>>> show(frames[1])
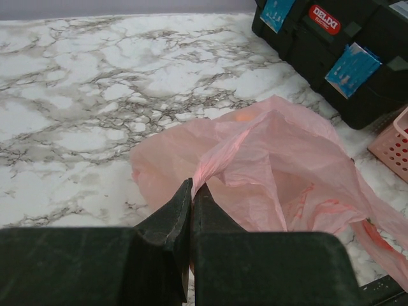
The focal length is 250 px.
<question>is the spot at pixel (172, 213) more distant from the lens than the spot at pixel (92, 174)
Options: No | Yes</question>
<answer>No</answer>
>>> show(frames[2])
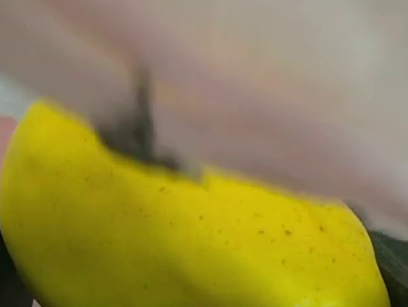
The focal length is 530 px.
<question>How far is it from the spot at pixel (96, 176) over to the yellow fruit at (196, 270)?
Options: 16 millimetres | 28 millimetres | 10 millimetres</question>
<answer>28 millimetres</answer>
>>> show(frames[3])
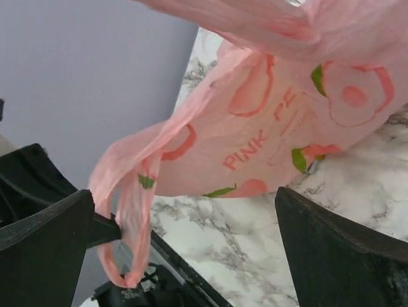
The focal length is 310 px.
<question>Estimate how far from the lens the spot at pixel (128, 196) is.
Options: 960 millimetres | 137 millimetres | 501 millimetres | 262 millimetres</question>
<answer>262 millimetres</answer>
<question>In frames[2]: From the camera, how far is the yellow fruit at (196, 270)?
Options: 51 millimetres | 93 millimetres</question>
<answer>93 millimetres</answer>
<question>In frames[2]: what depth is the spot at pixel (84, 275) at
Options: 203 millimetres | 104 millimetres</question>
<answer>104 millimetres</answer>
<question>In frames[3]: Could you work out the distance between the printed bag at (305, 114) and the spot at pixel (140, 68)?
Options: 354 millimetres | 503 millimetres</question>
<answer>503 millimetres</answer>
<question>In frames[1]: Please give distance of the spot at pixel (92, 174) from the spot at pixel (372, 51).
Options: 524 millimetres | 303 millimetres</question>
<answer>524 millimetres</answer>
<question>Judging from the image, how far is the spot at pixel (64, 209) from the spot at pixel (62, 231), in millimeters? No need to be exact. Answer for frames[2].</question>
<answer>5 millimetres</answer>
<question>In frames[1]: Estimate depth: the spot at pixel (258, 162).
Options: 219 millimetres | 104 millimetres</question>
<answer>219 millimetres</answer>
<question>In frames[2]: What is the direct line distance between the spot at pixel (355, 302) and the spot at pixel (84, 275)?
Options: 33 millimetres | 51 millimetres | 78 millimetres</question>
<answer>51 millimetres</answer>
